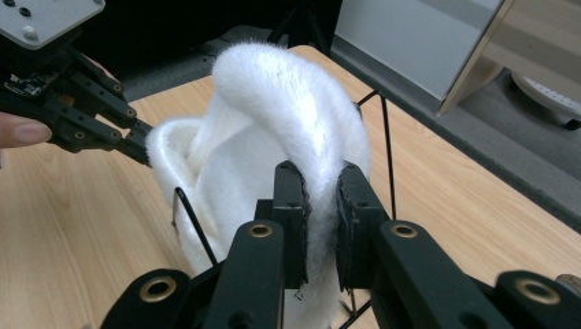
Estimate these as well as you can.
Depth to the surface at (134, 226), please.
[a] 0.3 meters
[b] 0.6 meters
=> a
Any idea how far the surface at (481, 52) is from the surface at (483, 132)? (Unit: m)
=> 0.4 meters
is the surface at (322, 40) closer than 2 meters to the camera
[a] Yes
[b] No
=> a
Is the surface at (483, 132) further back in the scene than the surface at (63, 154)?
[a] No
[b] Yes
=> b
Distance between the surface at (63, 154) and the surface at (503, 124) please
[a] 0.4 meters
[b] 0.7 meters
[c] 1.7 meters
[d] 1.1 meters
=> c
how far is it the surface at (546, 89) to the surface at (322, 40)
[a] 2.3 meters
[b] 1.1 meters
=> b
